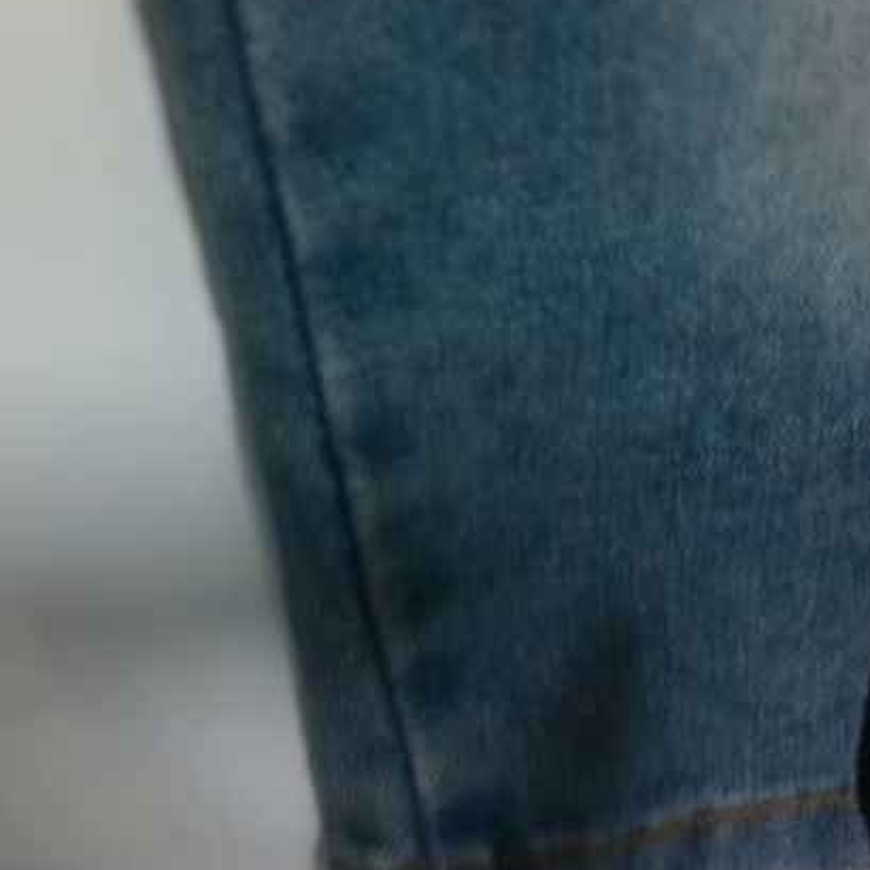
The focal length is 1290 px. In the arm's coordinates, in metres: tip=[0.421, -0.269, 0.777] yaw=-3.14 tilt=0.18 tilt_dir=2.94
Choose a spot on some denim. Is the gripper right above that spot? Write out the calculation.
Denim: at (594, 175)
Going straight down, the gripper lands at: (271, 470)
Offset right in the picture ≈ 0.039 m
Offset up in the picture ≈ 0.036 m
Picture right, in the arm's axes = (cos(yaw), sin(yaw)) = (cos(-3.14), sin(-3.14)) = (-1.000, -0.002)
Picture up, in the arm's axes = (-sin(yaw), cos(yaw)) = (0.002, -1.000)
Move = offset right · picture right + offset up · picture up = 0.039 · (-1.000, -0.002) + 0.036 · (0.002, -1.000) = (-0.039, -0.036) m
Goal = tip + move = (0.421, -0.269) + (-0.039, -0.036) = (0.382, -0.305) m
Distance to move = √((-0.039)² + (-0.036)²) = 0.053 m
Lined up (within 0.02 m)? 0.053 ≥ 0.02, so no
